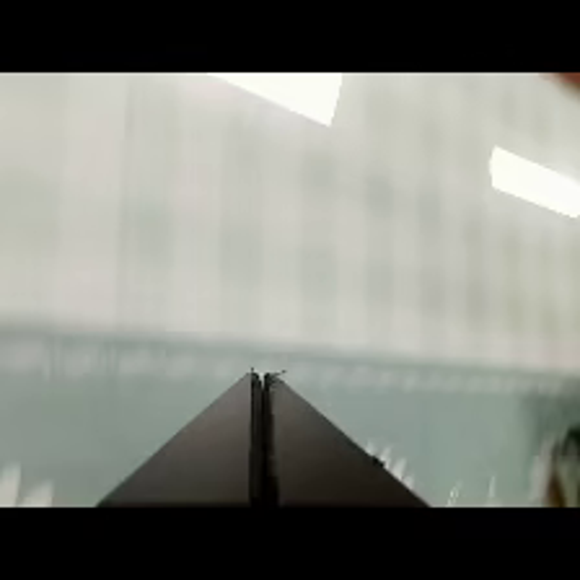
- Can you tell how far the point at <576, 412> is from the camera?
- 28.8 inches.
- what depth is the point at <19, 231> at
- 13.6 inches.
- What's the depth of the point at <444, 299> in this frame?
- 23.4 inches.
- Need depth of the point at <102, 451> from the camera.
- 14.4 inches.
